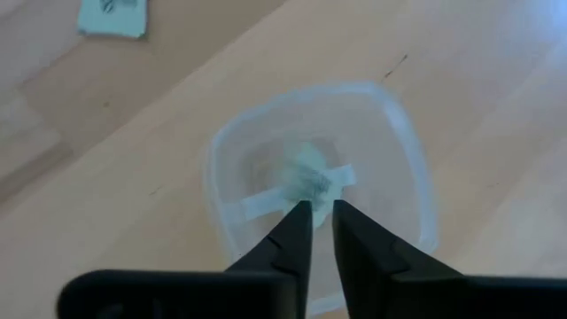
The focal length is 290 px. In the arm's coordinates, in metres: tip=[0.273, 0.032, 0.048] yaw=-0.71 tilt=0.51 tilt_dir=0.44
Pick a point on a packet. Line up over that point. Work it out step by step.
Packet: pixel (306, 173)
Going straight down, the gripper lands at: (283, 206)
Offset right in the picture ≈ 0.013 m
Offset up in the picture ≈ 0.019 m
Picture right, in the arm's axes = (cos(yaw), sin(yaw)) = (cos(-0.71), sin(-0.71)) = (0.758, -0.652)
Picture up, in the arm's axes = (-sin(yaw), cos(yaw)) = (0.652, 0.758)
Move = offset right × picture right + offset up × picture up = 0.013 × (0.758, -0.652) + 0.019 × (0.652, 0.758) = (0.022, 0.006) m
Target = tip + move = (0.273, 0.032) + (0.022, 0.006) = (0.295, 0.038) m
Distance to move = √(0.022² + 0.006²) = 0.023 m
Lined up to begin with (within 0.02 m)? 0.023 ≥ 0.02, so no
